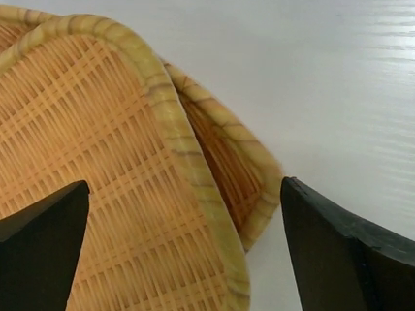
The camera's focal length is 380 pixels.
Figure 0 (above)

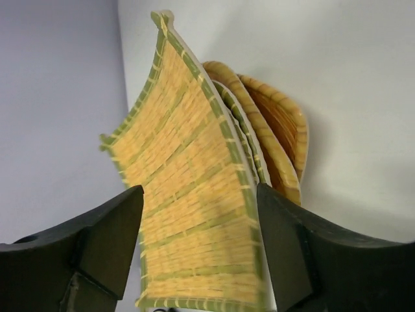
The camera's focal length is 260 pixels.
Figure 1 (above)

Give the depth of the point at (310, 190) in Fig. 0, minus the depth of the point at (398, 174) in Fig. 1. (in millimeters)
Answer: -30 millimeters.
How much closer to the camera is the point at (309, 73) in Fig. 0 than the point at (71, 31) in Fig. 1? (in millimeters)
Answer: 399 millimeters.
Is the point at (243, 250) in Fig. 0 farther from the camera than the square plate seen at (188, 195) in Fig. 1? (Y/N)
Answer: N.
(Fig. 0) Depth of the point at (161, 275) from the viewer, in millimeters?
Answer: Around 189 millimeters.
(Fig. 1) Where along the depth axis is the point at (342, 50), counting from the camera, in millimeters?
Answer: Around 183 millimeters.
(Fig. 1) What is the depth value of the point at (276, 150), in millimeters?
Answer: Around 185 millimeters.
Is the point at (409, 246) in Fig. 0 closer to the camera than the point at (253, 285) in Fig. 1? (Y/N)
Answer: Y.
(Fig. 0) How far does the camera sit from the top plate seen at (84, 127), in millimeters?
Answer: Around 196 millimeters.
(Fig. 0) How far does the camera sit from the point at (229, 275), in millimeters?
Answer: Around 169 millimeters.
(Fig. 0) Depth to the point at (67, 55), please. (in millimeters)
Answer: Around 192 millimeters.
